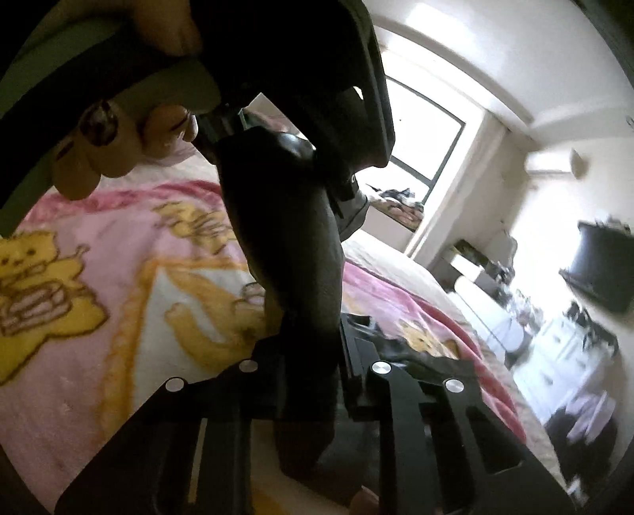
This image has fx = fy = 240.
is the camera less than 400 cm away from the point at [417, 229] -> yes
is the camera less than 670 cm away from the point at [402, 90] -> yes
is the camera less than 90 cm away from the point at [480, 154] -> no
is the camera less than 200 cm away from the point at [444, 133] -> no
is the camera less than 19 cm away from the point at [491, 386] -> no
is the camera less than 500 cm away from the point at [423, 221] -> yes
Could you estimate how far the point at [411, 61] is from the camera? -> about 206 cm
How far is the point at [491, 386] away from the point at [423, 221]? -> about 256 cm
